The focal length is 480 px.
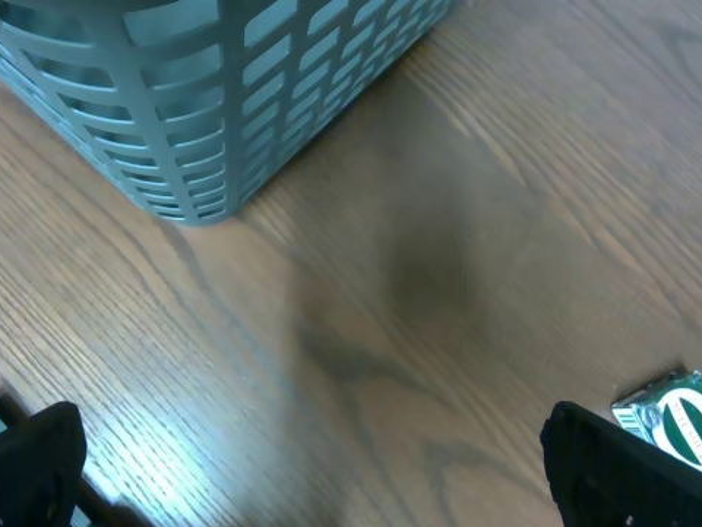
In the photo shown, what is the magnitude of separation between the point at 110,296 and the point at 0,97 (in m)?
0.18

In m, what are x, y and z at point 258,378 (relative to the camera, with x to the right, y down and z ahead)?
(-0.065, 0.079, 0.323)

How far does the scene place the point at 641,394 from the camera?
0.36 m

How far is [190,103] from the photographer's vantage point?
17.5 centimetres

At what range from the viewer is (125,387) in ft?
1.00

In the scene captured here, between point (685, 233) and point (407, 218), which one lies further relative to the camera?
point (685, 233)

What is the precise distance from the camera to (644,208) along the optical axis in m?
0.42

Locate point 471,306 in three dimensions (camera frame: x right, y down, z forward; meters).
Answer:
(0.090, 0.033, 0.367)

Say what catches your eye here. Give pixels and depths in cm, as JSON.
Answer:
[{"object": "basket", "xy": [206, 103], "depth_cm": 18.2}, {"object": "round-logo packet", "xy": [676, 426], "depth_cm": 33.8}]

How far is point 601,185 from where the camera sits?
1.376 feet

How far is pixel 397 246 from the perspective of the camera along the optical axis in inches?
14.52

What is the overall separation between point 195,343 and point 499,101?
1.060ft

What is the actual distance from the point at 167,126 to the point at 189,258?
0.17 meters

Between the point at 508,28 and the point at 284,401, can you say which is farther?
the point at 508,28

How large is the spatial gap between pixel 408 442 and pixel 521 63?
1.119 ft

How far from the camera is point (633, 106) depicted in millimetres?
449

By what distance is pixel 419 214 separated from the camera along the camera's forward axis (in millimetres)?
380

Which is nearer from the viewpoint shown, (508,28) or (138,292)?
(138,292)
